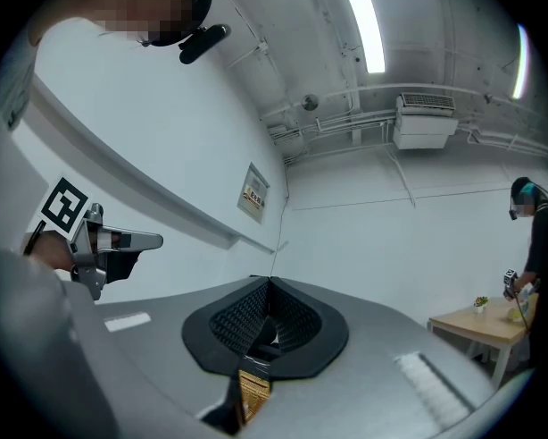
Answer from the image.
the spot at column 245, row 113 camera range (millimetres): 1249
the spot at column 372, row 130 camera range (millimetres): 1595
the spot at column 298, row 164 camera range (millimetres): 2212
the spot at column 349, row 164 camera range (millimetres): 1798
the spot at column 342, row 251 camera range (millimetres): 1411
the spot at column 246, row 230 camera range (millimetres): 1213
